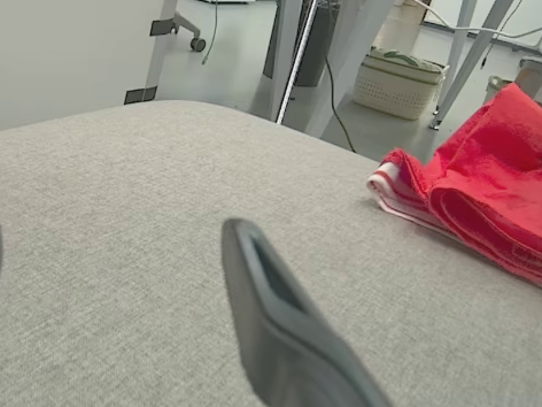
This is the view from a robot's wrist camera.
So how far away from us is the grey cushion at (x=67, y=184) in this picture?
29.6 cm
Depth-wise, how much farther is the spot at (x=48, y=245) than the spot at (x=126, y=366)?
4.9 cm
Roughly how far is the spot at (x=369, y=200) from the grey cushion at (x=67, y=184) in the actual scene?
21.1 cm
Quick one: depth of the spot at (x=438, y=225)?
39.8 cm
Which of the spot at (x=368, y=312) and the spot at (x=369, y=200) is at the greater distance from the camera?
The spot at (x=369, y=200)
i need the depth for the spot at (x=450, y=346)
27.7 cm
